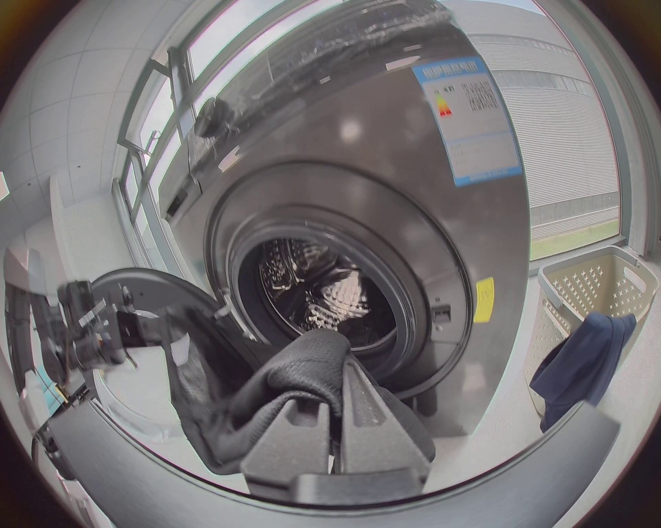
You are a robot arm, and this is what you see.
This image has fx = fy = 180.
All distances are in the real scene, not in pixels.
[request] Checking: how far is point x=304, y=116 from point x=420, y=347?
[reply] Estimated: 30.3 cm.
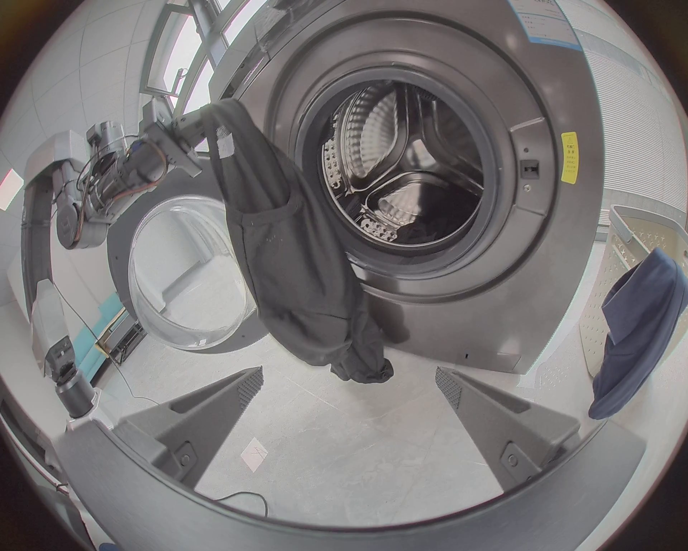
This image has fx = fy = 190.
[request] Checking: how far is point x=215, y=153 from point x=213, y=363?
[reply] Estimated: 99.1 cm.
